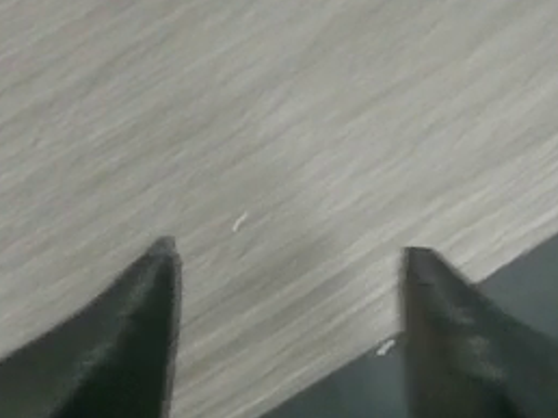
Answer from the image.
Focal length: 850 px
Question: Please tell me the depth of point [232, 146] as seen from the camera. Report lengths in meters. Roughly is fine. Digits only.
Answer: 0.29

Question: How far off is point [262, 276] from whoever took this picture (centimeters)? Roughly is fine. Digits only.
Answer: 28

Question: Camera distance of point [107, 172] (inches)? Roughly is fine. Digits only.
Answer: 11

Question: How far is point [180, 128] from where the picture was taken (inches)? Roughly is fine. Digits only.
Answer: 11

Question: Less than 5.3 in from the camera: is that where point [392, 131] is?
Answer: No.

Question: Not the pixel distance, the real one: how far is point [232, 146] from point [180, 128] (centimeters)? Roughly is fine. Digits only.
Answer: 2

